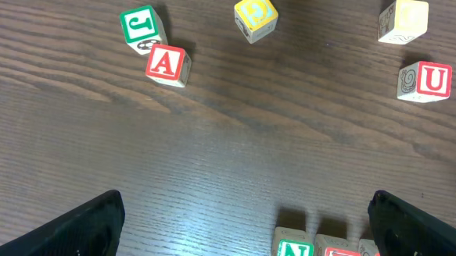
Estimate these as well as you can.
Image vertical correction to aim the gripper at the red-bordered cube at (168,65): Up.
the red-bordered cube at (168,65) sideways correction: 0.066 m to the left.
lateral correction for the yellow cube at (404,17): Right.
jaw tips to the red-bordered cube at (168,65) forward along the approach axis: 0.148 m.
the yellow cube at (404,17) depth: 0.227 m.
